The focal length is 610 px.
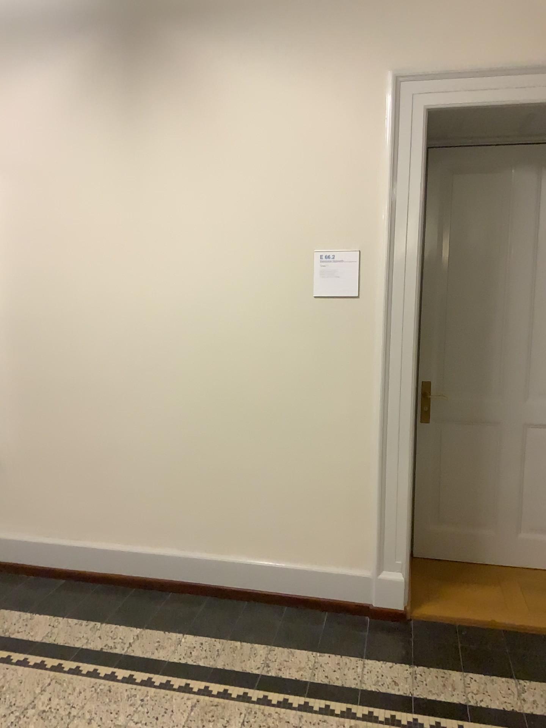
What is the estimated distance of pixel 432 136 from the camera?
305cm

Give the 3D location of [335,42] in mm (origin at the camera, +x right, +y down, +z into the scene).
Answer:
(284, -1399, 2709)

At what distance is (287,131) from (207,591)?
2.29 m

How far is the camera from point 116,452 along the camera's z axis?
10.4ft

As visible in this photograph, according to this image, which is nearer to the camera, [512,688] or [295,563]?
[512,688]

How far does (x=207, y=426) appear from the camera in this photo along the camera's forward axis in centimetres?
306

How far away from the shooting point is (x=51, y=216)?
313 cm

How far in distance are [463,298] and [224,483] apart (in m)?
1.62

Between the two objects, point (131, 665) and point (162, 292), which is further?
point (162, 292)

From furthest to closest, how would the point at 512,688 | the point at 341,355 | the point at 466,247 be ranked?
the point at 466,247, the point at 341,355, the point at 512,688

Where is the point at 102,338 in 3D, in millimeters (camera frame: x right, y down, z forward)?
(-874, -91, 3129)

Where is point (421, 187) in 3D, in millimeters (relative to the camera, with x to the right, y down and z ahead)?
(675, -762, 2748)

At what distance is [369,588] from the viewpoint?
2.90 metres

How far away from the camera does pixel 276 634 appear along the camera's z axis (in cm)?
272

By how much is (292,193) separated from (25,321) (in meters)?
1.57

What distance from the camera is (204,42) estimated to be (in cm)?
285

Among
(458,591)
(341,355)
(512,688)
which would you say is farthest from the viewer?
(458,591)

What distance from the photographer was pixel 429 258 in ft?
10.9

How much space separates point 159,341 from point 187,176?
82 centimetres

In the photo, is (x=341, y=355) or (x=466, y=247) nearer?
(x=341, y=355)

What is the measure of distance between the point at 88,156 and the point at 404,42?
159 centimetres

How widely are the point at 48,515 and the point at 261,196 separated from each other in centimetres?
205

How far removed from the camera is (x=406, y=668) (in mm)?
2480
